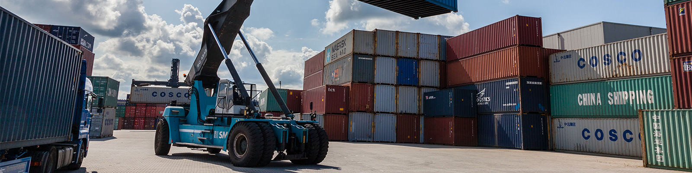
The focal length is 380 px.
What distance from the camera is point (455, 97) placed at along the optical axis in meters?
24.2

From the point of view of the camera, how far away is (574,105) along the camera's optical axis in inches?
784

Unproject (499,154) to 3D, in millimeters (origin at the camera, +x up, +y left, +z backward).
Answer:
(-3012, -6842, -16938)

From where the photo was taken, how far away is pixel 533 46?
72.5 ft

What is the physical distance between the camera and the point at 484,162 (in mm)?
12914

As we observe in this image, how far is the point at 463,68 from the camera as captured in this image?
26.1m

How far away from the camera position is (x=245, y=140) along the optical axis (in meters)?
9.96

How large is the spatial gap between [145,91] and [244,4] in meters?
43.4

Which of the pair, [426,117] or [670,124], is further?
[426,117]

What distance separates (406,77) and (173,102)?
17.6 m

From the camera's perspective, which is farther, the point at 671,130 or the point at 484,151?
the point at 484,151

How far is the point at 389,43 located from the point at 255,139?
64.3 feet

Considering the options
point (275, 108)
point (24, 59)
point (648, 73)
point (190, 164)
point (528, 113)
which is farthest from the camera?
point (275, 108)

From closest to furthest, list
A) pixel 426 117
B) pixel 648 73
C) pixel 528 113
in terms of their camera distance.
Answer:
1. pixel 648 73
2. pixel 528 113
3. pixel 426 117

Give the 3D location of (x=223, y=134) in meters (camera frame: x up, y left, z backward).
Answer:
(-1.40, 3.58, -11.14)

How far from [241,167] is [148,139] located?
1717 cm

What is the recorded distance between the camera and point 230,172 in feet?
29.4

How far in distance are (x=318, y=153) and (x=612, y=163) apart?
34.5ft

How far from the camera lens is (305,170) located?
9.49 metres

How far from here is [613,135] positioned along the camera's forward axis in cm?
1775

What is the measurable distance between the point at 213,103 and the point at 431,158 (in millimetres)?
7928

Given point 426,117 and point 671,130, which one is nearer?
point 671,130

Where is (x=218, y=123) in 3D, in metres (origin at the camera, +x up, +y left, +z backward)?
(-1.15, 3.94, -11.74)
